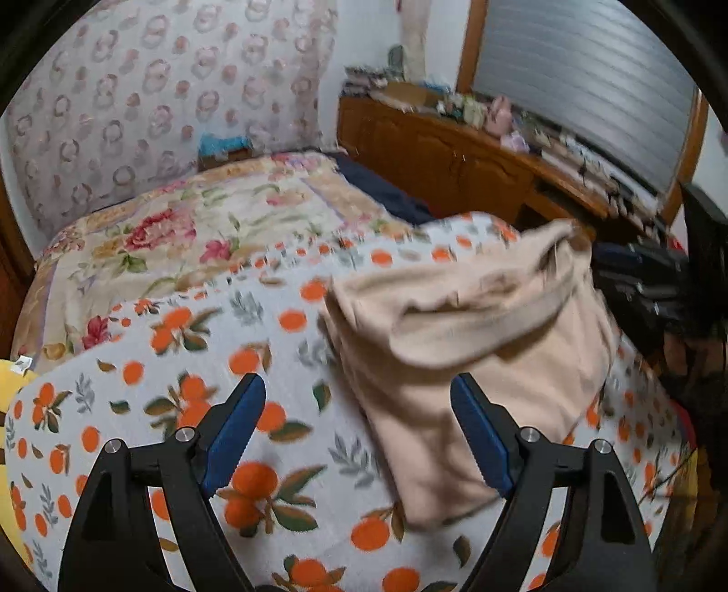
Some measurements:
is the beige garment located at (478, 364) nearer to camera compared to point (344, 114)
Yes
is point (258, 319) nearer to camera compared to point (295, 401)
No
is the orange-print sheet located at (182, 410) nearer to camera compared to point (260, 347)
Yes
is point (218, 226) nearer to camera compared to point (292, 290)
No
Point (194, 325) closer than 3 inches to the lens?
No
